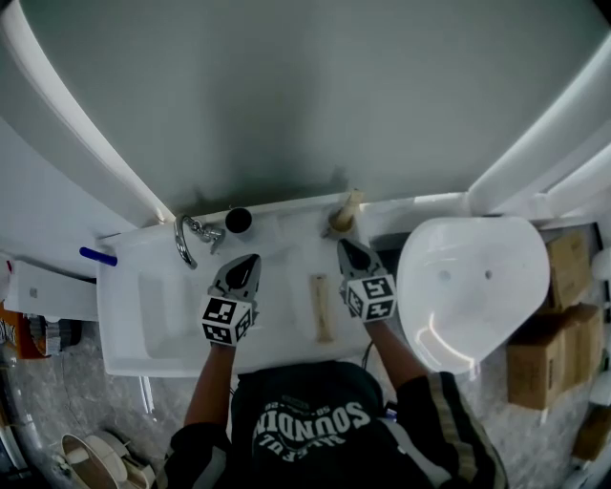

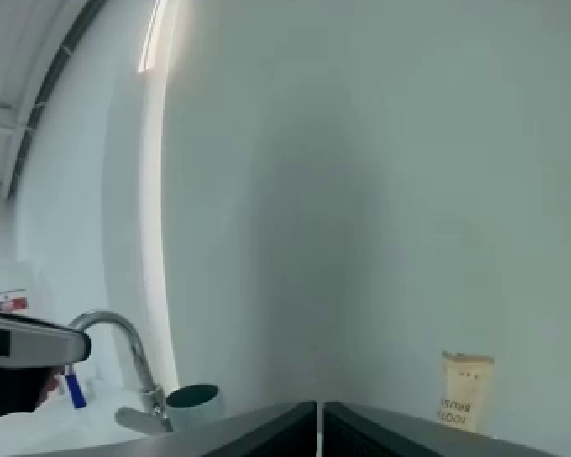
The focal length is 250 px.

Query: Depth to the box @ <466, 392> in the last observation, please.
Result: 14.2 cm
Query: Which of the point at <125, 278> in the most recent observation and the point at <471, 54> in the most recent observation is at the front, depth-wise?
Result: the point at <471, 54> in the most recent observation
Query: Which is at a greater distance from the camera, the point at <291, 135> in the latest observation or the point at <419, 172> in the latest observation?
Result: the point at <291, 135> in the latest observation
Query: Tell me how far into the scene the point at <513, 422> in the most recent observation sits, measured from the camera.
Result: 22.4 cm
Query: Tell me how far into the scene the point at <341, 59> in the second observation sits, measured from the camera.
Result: 44.7 cm
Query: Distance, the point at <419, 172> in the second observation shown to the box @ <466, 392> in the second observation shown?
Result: 31.4 cm
